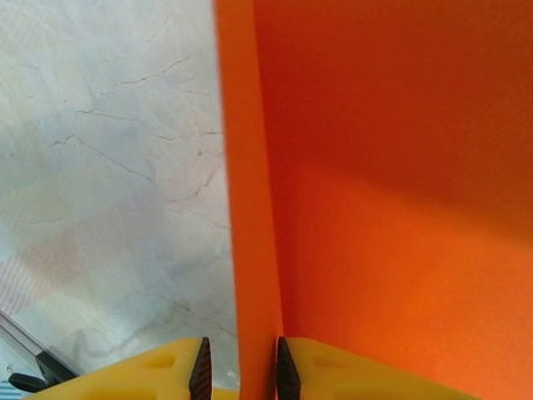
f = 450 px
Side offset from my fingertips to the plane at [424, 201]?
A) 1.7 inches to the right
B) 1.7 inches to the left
A
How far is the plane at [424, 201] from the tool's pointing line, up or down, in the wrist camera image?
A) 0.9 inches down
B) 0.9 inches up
B
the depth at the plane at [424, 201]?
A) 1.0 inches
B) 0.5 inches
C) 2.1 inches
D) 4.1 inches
D
